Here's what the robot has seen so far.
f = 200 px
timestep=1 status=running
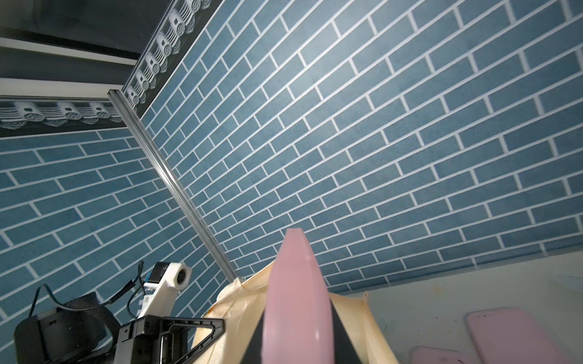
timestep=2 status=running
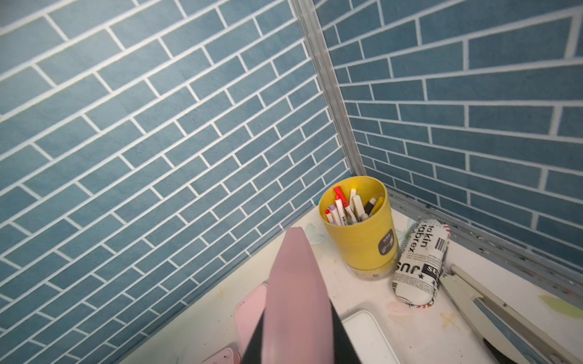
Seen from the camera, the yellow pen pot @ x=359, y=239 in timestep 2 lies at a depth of 32 cm.
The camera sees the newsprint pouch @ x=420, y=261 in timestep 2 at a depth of 34 cm.
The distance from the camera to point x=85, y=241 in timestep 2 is 46 cm.
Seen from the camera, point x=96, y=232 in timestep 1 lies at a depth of 57 cm.
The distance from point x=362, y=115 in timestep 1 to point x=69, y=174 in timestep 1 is 80 cm.
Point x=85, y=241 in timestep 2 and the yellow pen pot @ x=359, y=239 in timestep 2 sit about 59 cm from each other.
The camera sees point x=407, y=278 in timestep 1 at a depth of 60 cm.
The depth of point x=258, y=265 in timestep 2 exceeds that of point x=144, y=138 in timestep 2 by 12 cm.
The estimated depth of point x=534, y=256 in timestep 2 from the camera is 34 cm.
